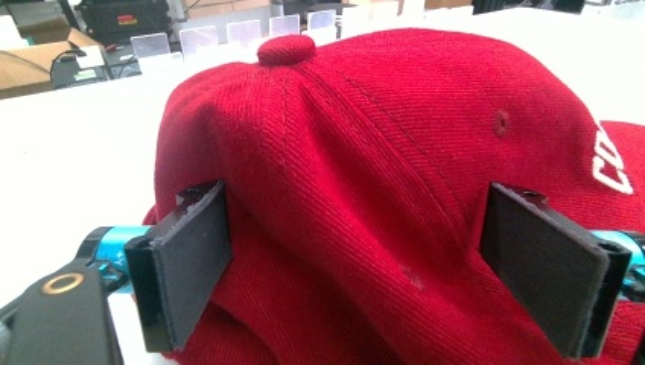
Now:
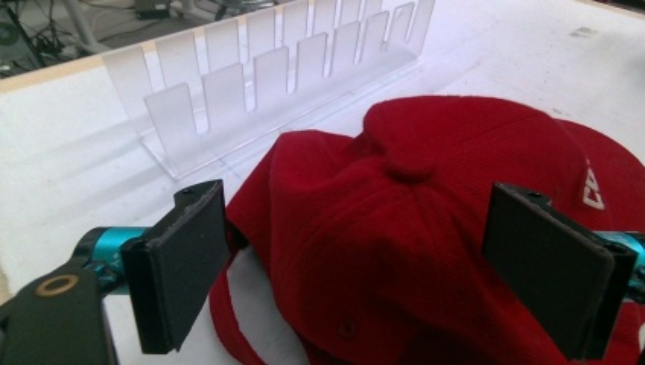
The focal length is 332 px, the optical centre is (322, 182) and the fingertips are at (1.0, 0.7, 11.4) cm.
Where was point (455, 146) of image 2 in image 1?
[357, 50]
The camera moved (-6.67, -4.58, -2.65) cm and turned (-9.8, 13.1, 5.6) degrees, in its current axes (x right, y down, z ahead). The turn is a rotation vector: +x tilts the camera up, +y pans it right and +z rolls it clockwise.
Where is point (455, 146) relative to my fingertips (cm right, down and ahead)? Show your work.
Same point in image 1: (357, 50)
Lens distortion: small
Without the rotation = (357, 50) rotated by (9.8, -13.1, -5.6) degrees = (263, -22)
Disparity in x = 263 − 455 = -192 px
Pixels from centre = 263 − 322 = -59 px
Depth = (focal length × move right − pixels from centre × move ahead) ÷ disparity = (332 × (-6.67) − (-59) × (-2.65)) ÷ (-192) = (-2214.44 − 156.35) ÷ (-192) = -2370.79 ÷ (-192) = 12.3 cm
Right of the camera = (x − centre x) × depth ÷ focal length = (455 − 322) × 12.3 ÷ 332 = 4.9 cm
Down from the camera = (y − centre y) × depth ÷ focal length = (146 − 182) × 12.3 ÷ 332 = -1.3 cm
Offset = (right, down, depth) − fingertips = (4.9, -1.3, 12.3) − (1.0, 0.7, 11.4) = (3.9, -2.0, 0.9) cm
Between the fingers? no
